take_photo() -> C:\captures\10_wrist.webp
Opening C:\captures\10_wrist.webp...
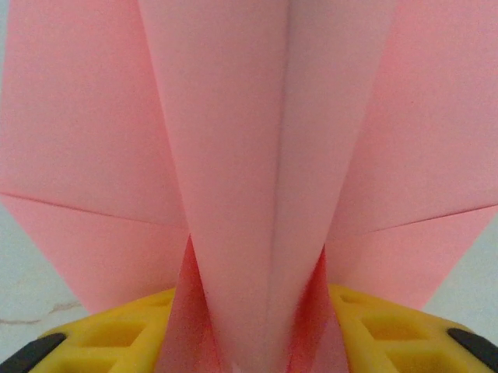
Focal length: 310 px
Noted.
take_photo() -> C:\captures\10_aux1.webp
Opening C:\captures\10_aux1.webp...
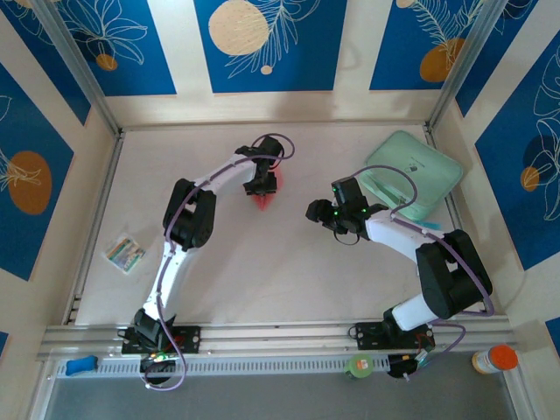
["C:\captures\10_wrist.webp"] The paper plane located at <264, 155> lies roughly 5.2 cm from the fingertips.
